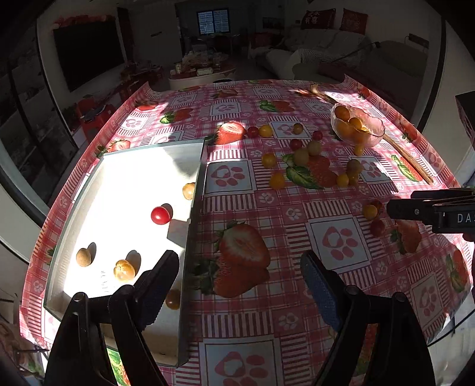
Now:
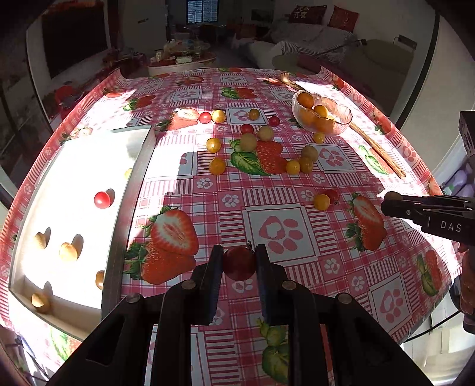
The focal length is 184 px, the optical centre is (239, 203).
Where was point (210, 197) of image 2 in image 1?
[274, 211]
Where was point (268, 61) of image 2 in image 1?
[288, 71]
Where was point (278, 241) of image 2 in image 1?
[338, 249]
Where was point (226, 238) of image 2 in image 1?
[294, 249]
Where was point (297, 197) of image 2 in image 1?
[349, 208]
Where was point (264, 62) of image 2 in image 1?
[284, 72]
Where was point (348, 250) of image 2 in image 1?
[393, 254]
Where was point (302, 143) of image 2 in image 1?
[345, 156]
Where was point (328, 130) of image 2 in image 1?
[365, 142]
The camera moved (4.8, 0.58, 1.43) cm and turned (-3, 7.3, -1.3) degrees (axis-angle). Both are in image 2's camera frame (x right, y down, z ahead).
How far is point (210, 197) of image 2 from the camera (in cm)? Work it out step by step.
In image 1: (274, 211)
Lens distortion: small
With the camera's turn undone = (274, 211) rotated by (3, -7.3, 1.3) degrees = (250, 202)
Disparity in x = 250 - 210 = 40 px
Pixels from centre = 250 - 239 = 11 px
Depth = (focal length * move right - pixels from centre * move ahead) / disparity = (184 * 4.8 - 11 * 1.43) / 40 = (883.2 - 15.73) / 40 = 867.47 / 40 = 21.7 cm
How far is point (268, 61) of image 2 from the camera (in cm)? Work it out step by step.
In image 1: (288, 71)
Lens distortion: too large to triangulate
Depth by eye ≈ 137.5 cm
